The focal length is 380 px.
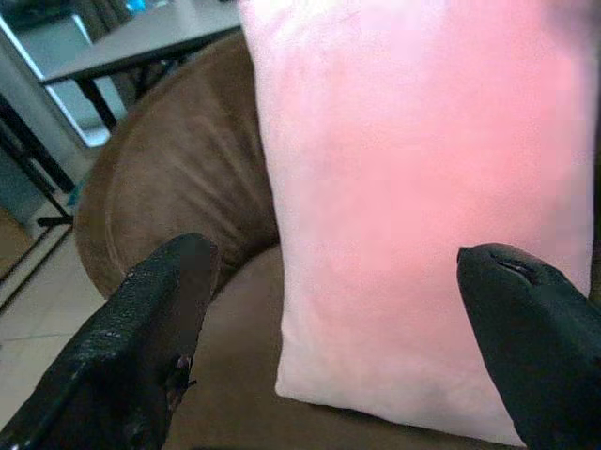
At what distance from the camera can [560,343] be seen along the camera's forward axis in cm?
6.5

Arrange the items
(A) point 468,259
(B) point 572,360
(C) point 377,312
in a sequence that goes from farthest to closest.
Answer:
(C) point 377,312
(A) point 468,259
(B) point 572,360

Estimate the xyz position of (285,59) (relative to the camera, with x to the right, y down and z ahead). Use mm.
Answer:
(-16, -138, 316)

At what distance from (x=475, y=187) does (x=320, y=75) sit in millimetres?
144

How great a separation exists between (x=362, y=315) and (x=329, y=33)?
0.225 m

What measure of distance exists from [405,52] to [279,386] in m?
0.339

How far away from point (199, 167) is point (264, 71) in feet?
1.045

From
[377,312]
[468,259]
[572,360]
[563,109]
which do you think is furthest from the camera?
[377,312]

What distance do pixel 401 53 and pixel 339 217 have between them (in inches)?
5.00

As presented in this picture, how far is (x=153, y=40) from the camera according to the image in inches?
32.75

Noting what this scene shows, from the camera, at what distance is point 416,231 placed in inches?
10.93

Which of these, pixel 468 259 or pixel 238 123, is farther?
pixel 238 123

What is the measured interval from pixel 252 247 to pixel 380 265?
45.1cm

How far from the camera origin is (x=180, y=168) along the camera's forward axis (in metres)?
0.610

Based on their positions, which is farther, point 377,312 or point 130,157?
point 130,157

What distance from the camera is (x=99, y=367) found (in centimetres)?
5.7

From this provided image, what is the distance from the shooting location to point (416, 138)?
26.8 cm

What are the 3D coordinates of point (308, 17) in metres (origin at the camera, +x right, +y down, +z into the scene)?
(0.003, -0.165, 0.300)

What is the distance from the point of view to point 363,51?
10.91 inches

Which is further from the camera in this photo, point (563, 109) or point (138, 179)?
point (138, 179)

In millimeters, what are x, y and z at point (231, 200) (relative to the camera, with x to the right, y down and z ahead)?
(-126, -43, 659)

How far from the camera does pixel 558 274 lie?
0.075 metres

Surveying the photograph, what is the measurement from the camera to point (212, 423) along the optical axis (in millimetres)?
492
